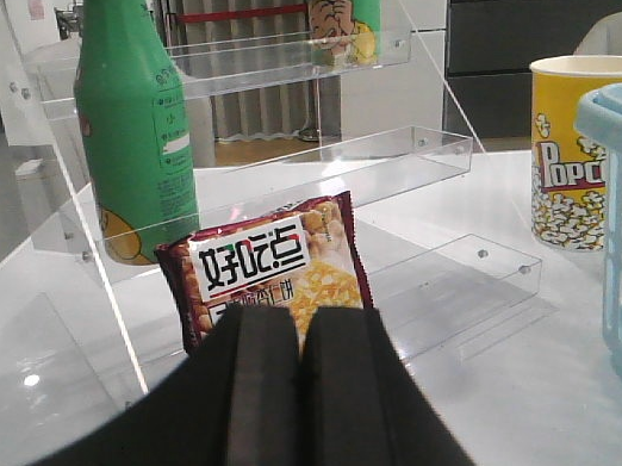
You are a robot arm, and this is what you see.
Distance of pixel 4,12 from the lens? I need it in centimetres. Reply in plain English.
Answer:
Depth: 41.5 centimeters.
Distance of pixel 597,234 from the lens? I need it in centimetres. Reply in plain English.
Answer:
Depth: 58.0 centimeters.
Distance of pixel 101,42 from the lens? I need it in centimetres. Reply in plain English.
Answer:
Depth: 33.7 centimeters.
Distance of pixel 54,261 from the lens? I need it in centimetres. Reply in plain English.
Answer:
Depth: 64.3 centimeters.
